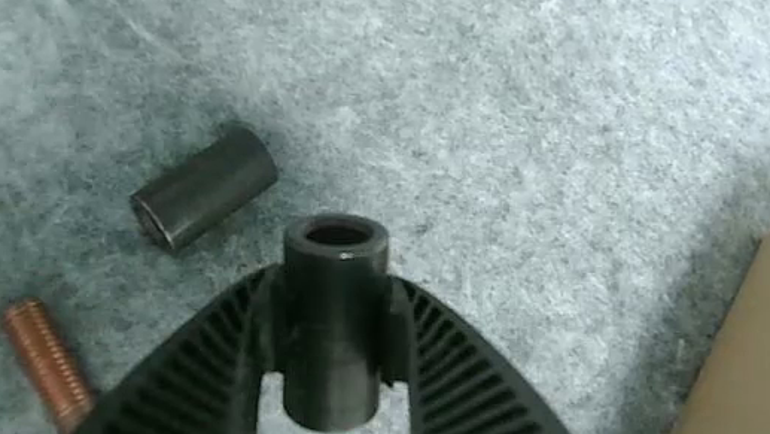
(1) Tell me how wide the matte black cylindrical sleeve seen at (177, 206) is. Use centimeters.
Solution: About 1.6 cm
